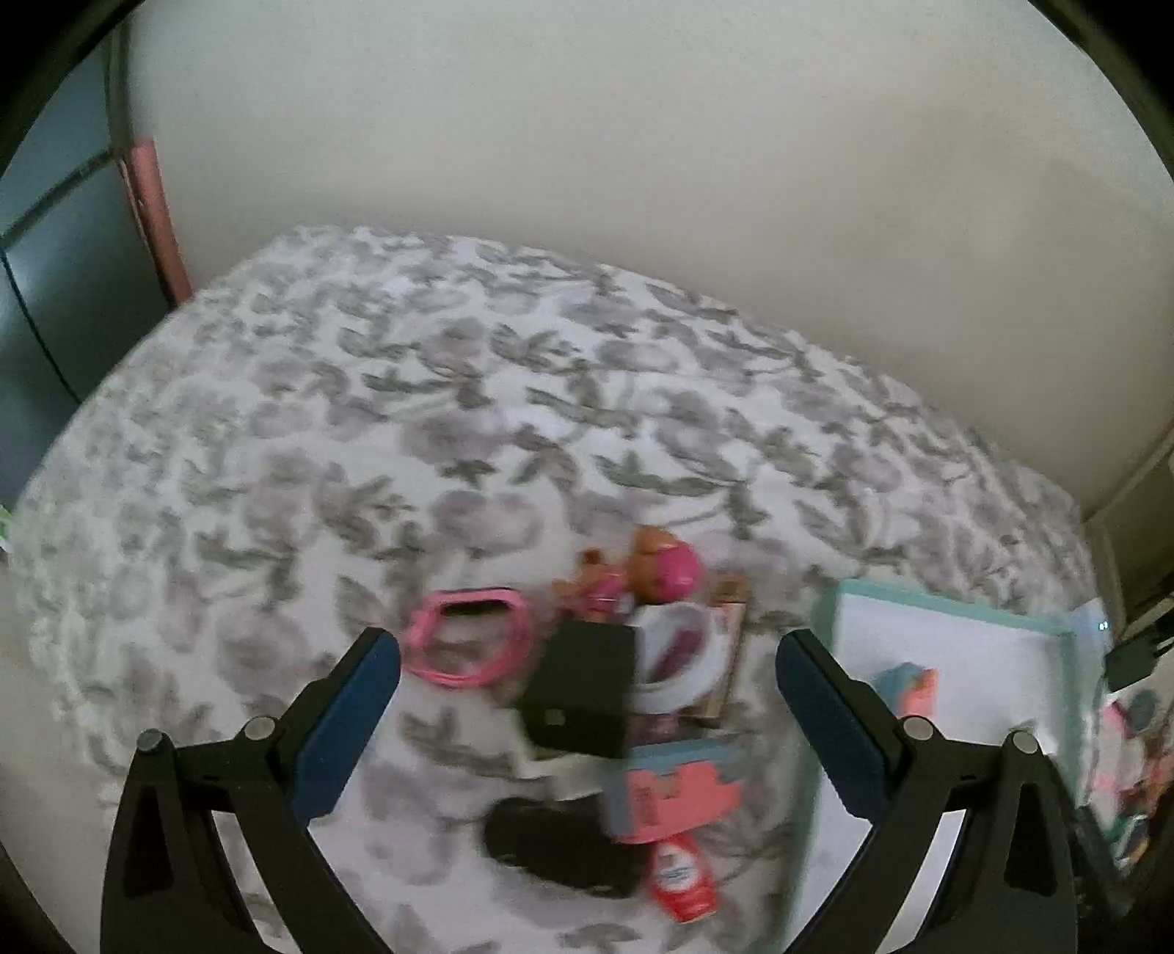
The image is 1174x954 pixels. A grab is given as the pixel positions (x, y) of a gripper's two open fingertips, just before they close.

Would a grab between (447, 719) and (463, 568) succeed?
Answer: Yes

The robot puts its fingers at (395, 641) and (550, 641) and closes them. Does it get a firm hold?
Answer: No

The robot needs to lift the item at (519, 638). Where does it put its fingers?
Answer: [[437, 699], [505, 581]]

